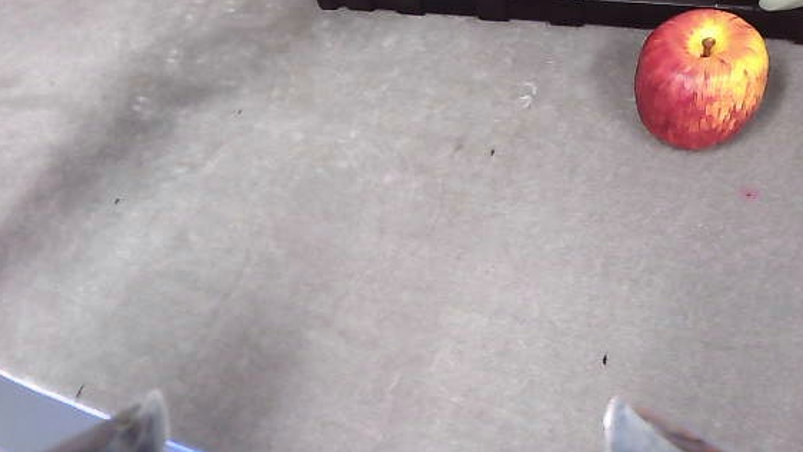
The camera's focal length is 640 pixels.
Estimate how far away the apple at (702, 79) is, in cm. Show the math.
Actual size: about 7.7 cm
Opposite edges: (702, 9), (702, 149)
Size in pixels = 149 - 9 = 140 px
Distance from the camera = focal length * actual size / size in pixels = 640 * 7.7 / 140 = 35.2 cm
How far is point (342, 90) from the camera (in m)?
0.50
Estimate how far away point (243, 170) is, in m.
0.49
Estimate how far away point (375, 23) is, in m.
0.52
